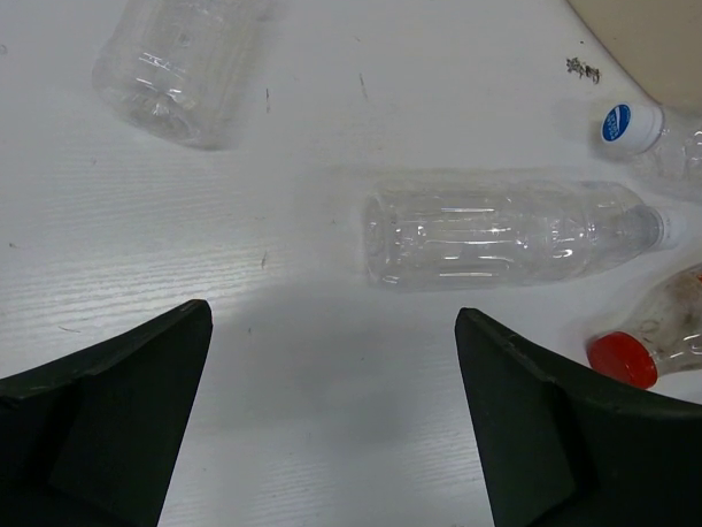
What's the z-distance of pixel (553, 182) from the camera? ~0.323 metres.
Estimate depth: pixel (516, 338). ~0.108 metres.
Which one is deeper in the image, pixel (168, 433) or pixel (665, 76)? Pixel (665, 76).
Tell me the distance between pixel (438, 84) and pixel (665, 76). ~0.169 metres.
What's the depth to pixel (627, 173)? ~0.337 metres.
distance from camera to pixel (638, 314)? ~0.321 metres.
